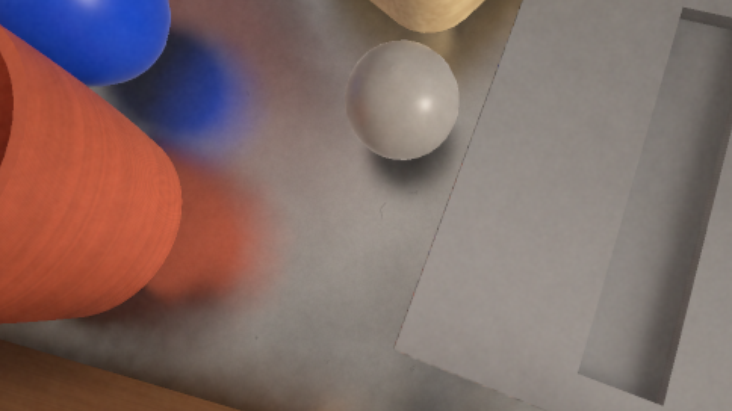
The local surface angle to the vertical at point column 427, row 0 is 0 deg.
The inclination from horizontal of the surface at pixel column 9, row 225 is 90 deg.
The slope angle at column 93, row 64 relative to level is 89 deg.
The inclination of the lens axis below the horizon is 69 deg.
